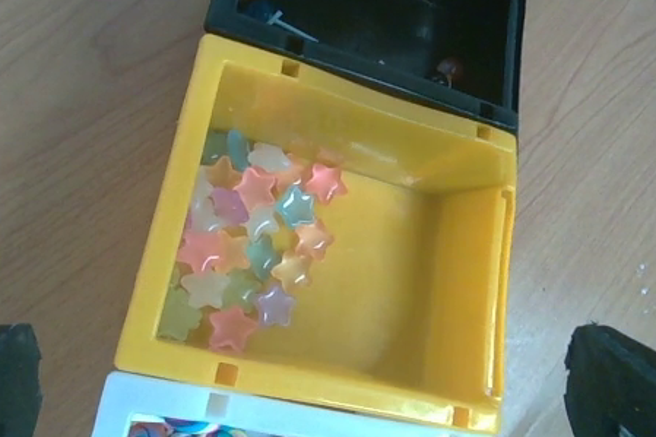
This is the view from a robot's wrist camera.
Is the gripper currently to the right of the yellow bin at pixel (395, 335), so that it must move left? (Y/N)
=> N.
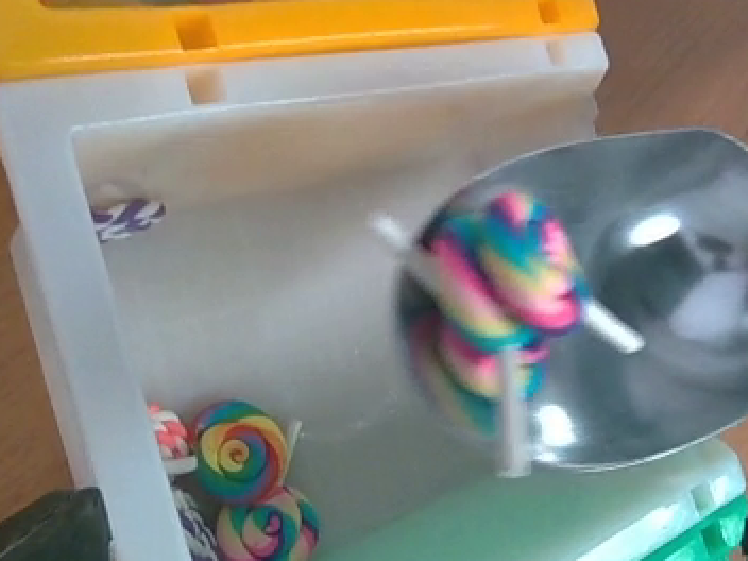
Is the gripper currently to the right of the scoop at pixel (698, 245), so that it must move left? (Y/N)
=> N.
